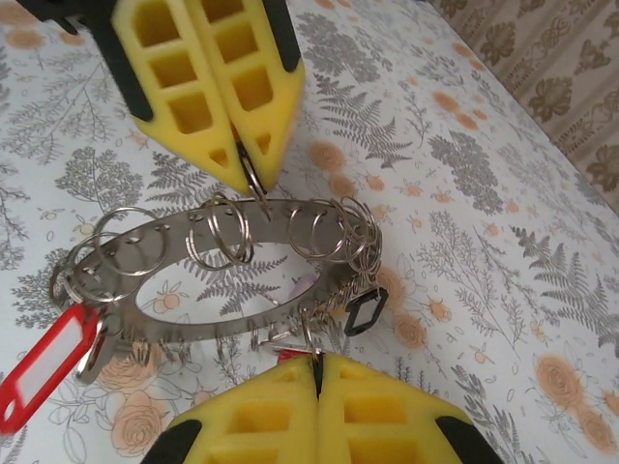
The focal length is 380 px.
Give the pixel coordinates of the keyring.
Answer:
(184,329)

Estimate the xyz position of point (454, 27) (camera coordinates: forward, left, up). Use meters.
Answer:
(0.710, -0.269, 0.388)

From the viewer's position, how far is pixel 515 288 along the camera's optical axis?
363 mm

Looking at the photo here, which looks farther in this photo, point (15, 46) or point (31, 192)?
point (15, 46)

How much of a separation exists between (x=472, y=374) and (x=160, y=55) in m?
0.30

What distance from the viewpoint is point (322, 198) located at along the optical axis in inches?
13.99

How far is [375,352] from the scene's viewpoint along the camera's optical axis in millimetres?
282

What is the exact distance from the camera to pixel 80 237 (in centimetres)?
26.2

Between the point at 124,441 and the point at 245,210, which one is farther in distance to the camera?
the point at 124,441

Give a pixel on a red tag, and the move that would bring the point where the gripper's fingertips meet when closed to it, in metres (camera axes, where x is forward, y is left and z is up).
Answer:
[44,362], offset (0.030, 0.090, -0.008)

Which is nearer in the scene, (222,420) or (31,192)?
(222,420)

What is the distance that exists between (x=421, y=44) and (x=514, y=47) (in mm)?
165

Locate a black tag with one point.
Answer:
(366, 311)

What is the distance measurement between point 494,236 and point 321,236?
0.32 metres

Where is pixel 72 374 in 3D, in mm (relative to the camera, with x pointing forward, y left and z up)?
(216, 139, -83)

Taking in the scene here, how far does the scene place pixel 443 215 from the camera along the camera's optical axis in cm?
38.9

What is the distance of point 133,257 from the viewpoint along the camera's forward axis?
0.12 metres

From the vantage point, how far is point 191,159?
110mm

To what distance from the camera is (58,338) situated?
0.407ft

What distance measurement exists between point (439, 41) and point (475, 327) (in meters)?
0.50
